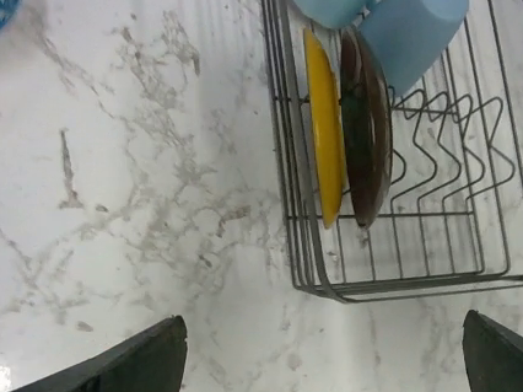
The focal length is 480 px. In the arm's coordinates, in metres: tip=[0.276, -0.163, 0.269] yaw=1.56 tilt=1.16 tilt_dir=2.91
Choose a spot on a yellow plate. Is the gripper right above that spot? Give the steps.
Yellow plate: at (322, 130)
Spot straight below the gripper: (181, 358)
Gap right in the picture ≈ 0.057 m
Gap up in the picture ≈ 0.139 m
Picture right, in the arm's axes = (cos(yaw), sin(yaw)) = (cos(1.56), sin(1.56)) = (0.011, 1.000)
Picture up, in the arm's axes = (-sin(yaw), cos(yaw)) = (-1.000, 0.011)
Move = gap right × picture right + gap up × picture up = 0.057 × (0.011, 1.000) + 0.139 × (-1.000, 0.011) = (-0.138, 0.059) m
Target = tip + move = (0.276, -0.163) + (-0.138, 0.059) = (0.138, -0.104) m
Distance to move = √((-0.138)² + 0.059²) = 0.150 m
Lined up (within 0.02 m)? 0.150 ≥ 0.02, so no
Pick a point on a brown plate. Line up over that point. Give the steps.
Brown plate: at (365, 124)
Spot straight below the gripper: (181, 358)
Gap right in the picture ≈ 0.092 m
Gap up in the picture ≈ 0.155 m
Picture right, in the arm's axes = (cos(yaw), sin(yaw)) = (cos(1.56), sin(1.56)) = (0.011, 1.000)
Picture up, in the arm's axes = (-sin(yaw), cos(yaw)) = (-1.000, 0.011)
Move = gap right × picture right + gap up × picture up = 0.092 × (0.011, 1.000) + 0.155 × (-1.000, 0.011) = (-0.154, 0.094) m
Target = tip + move = (0.276, -0.163) + (-0.154, 0.094) = (0.122, -0.069) m
Distance to move = √((-0.154)² + 0.094²) = 0.180 m
Lined up to begin with (within 0.02 m)? 0.180 ≥ 0.02, so no
